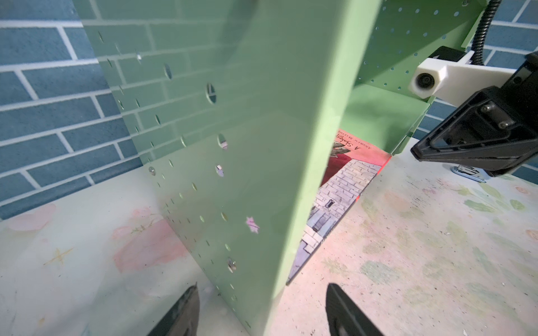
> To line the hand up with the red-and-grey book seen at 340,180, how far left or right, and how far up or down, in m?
0.081 m right, 0.006 m up
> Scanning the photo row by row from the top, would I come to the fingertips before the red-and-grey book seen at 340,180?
no
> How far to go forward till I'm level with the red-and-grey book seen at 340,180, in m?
0.107 m
